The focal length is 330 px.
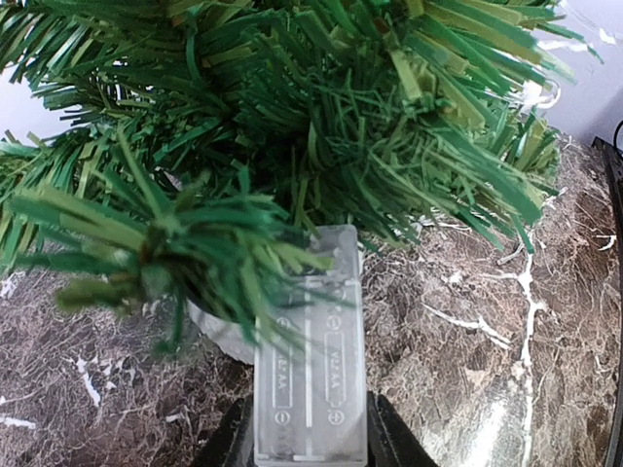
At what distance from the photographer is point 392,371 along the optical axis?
18.6cm

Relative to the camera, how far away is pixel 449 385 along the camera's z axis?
0.582 feet

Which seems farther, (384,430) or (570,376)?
(570,376)

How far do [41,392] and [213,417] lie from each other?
127 millimetres

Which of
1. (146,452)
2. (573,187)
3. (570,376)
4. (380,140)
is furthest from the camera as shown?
(573,187)

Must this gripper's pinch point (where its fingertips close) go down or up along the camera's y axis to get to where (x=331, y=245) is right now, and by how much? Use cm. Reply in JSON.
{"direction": "up", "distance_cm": 5.1}

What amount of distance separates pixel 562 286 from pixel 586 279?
0.126 feet

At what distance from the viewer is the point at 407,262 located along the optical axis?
24.6cm

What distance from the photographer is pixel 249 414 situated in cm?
8.4

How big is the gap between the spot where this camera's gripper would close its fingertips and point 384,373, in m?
0.11

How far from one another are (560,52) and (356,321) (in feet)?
2.20

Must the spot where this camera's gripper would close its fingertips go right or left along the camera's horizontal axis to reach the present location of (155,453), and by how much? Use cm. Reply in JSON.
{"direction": "left", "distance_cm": 8.5}

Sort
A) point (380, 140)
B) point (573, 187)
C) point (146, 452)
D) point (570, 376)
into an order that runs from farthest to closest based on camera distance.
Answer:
1. point (573, 187)
2. point (570, 376)
3. point (146, 452)
4. point (380, 140)

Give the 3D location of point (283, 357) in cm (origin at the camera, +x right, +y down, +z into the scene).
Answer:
(-0.5, 3.4, 8.9)

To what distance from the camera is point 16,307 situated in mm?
203

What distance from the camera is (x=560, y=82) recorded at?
0.46m

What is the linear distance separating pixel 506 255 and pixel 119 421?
12.38 inches

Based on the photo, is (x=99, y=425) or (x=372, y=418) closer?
(x=372, y=418)

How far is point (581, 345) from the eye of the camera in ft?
0.61

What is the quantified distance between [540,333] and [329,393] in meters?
0.21

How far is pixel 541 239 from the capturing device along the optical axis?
10.38 inches

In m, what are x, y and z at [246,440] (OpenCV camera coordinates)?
(-0.015, 0.053, 0.075)

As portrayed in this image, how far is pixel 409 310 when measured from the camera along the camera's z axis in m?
0.22

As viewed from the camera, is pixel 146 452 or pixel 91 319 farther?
pixel 91 319

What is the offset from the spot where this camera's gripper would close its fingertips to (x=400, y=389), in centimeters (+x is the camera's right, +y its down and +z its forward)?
(5.5, 3.8, 8.5)

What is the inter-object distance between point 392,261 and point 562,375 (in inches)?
6.24

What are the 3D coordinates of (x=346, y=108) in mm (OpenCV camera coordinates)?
(9, -28, 69)
